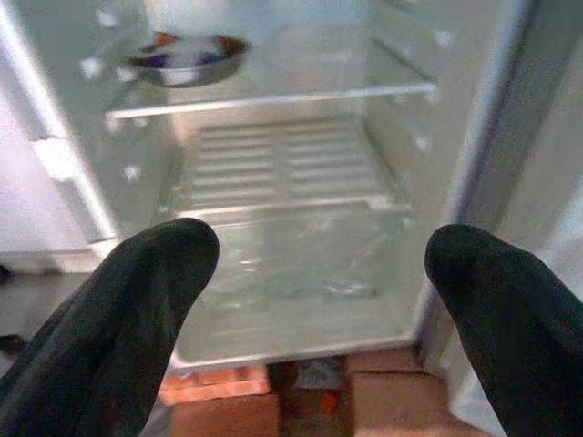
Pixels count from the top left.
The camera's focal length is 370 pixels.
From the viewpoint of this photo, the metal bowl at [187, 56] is forty-four centimetres away.
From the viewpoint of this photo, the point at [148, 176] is fifty-one centimetres away.
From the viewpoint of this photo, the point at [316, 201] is fifty-one centimetres away.
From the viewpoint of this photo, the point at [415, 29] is forty-four centimetres away.
